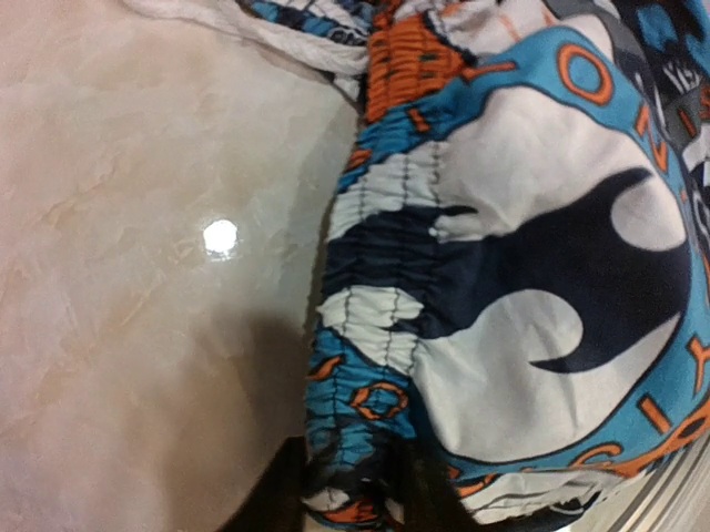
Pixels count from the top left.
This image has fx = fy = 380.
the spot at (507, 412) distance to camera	7.4 cm
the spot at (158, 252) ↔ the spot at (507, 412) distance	10.4 cm
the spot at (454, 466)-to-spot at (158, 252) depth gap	2.5 cm
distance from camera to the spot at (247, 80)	11.8 cm
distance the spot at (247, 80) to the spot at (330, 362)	9.8 cm
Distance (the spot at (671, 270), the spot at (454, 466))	6.7 cm
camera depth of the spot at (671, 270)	6.3 cm
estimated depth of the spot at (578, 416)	6.9 cm
